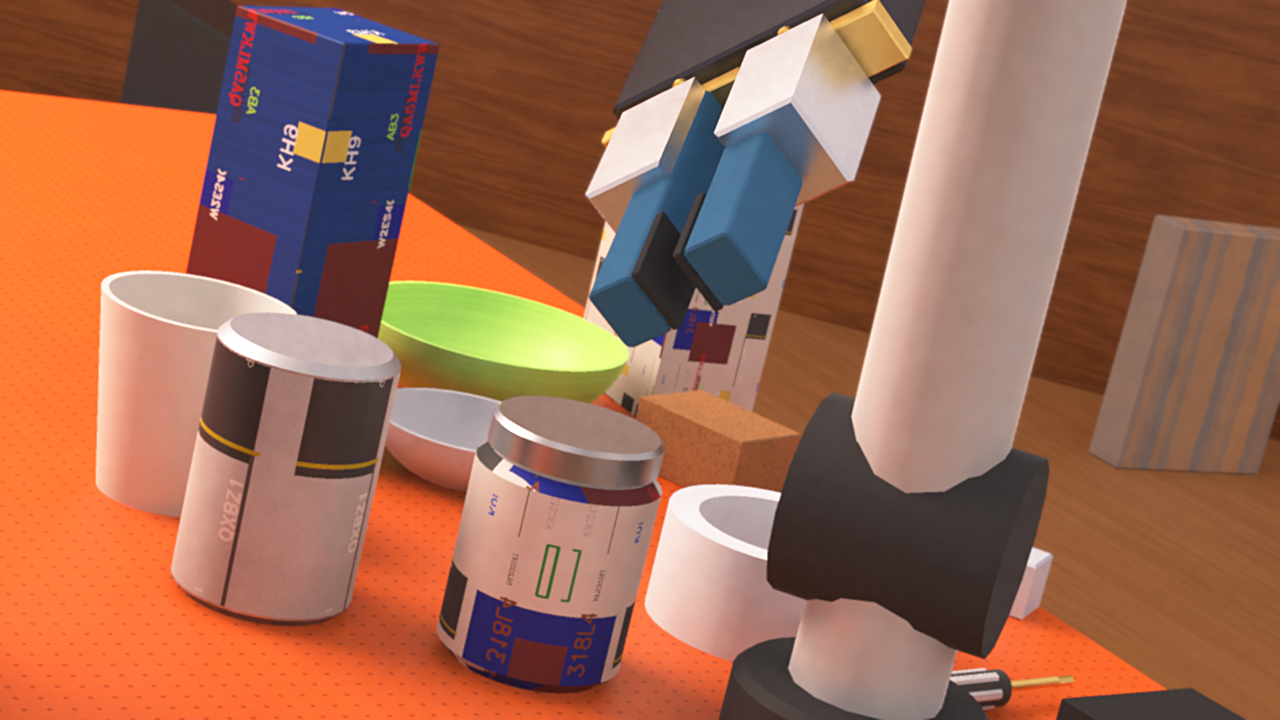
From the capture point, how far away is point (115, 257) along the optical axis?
1587 mm

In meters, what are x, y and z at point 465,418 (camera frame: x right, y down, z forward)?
(-0.086, 0.029, 1.376)

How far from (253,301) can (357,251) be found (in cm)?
9.1

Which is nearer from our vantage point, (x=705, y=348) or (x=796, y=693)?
(x=796, y=693)

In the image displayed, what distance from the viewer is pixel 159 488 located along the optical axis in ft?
3.909

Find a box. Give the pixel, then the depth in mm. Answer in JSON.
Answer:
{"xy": [717, 442], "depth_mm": 1392}

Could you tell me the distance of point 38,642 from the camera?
1.035m

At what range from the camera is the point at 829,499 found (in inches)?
40.92

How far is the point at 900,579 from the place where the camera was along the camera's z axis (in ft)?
3.396

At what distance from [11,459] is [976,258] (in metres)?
0.461

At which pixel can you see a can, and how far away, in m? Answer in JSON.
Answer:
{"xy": [284, 468], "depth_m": 1.082}

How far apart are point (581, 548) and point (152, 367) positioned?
0.709ft

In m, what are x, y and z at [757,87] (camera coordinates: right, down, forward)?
(0.029, -0.068, 0.691)

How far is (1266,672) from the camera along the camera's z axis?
11.431 ft

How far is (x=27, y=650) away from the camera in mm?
1026

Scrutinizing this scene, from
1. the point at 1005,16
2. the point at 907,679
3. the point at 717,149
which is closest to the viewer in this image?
the point at 717,149

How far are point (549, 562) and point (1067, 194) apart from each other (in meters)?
0.247

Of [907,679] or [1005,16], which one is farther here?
[907,679]

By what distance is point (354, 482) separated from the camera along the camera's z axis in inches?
43.23
